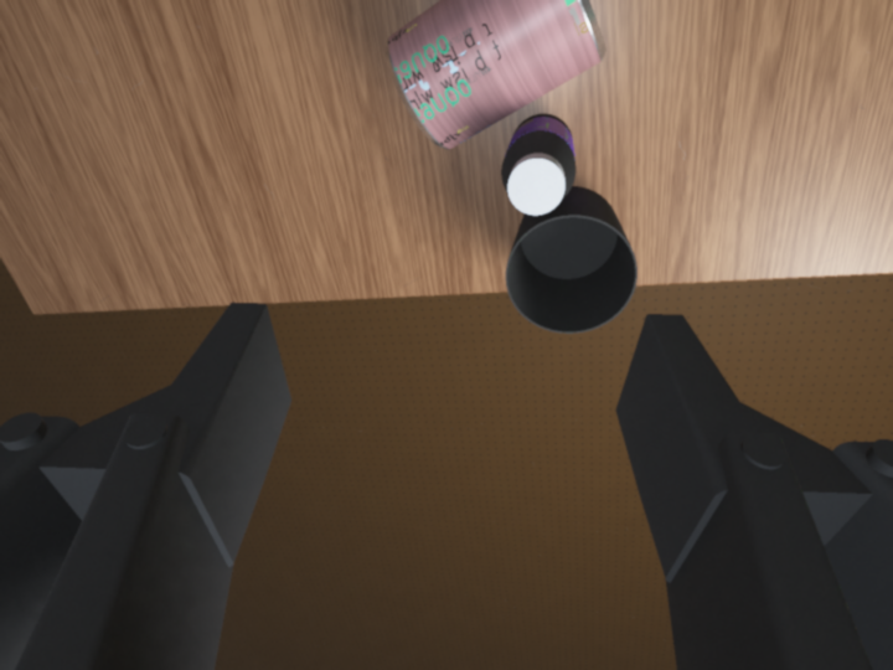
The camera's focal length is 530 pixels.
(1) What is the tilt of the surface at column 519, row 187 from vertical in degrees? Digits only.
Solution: 90
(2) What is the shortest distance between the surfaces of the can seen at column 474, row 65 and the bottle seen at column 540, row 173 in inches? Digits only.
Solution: 0.4
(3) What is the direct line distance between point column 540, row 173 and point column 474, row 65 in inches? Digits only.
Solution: 2.8
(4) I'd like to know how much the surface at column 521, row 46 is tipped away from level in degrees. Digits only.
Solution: 11
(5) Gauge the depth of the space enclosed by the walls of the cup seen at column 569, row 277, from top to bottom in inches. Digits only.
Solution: 3.0
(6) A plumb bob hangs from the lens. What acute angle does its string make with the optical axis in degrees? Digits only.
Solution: 32
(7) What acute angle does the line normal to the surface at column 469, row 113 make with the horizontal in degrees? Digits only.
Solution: 52
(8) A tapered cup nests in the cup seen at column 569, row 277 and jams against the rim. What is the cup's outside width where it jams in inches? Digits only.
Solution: 3.1
